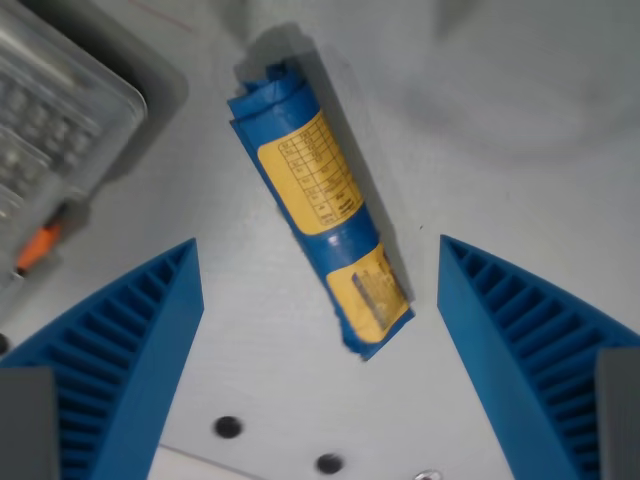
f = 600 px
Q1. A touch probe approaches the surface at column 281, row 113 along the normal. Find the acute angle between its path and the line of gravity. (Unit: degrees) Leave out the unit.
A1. 6

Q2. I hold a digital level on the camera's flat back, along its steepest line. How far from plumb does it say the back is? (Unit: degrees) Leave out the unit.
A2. 65

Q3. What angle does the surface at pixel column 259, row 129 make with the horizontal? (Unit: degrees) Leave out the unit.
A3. 27

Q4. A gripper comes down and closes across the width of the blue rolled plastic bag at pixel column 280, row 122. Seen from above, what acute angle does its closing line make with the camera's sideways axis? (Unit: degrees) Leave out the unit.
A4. 20

